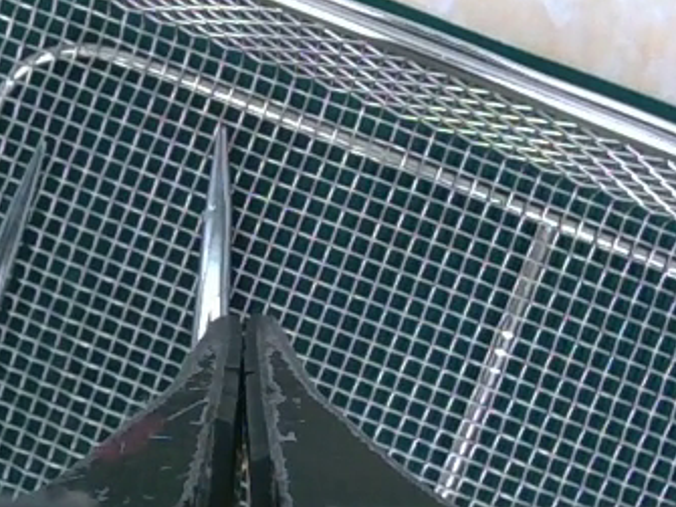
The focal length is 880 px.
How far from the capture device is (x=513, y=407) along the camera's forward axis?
24.1cm

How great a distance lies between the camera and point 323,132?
0.238 meters

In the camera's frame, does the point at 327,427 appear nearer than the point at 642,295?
Yes

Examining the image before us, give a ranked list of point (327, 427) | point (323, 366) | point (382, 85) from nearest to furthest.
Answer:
point (327, 427), point (382, 85), point (323, 366)

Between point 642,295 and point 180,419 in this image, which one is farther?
point 642,295

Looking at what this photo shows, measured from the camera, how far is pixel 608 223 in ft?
0.787

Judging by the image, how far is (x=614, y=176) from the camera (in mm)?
219

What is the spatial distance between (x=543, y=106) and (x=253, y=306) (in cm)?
10.0

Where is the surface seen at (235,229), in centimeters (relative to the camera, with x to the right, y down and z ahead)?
(-2.8, -0.7, 23.6)

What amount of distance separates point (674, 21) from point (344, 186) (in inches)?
3.99

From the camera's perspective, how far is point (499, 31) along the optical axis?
24.2 cm

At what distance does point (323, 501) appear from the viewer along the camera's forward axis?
7.6 centimetres

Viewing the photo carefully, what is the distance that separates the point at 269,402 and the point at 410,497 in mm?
26

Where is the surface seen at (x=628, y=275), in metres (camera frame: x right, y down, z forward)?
(0.077, 0.006, 0.239)

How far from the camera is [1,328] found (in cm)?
23.6

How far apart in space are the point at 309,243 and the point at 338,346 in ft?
0.095

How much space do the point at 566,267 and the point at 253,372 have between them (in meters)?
0.140

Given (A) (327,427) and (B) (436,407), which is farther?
(B) (436,407)

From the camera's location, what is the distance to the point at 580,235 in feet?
0.783

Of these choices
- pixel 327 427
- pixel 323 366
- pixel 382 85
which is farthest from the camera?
pixel 323 366

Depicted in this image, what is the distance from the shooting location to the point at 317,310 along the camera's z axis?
23.9 cm

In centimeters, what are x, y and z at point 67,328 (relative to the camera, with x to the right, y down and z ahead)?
(-7.5, 2.1, 23.9)

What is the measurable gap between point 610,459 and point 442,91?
4.30 inches
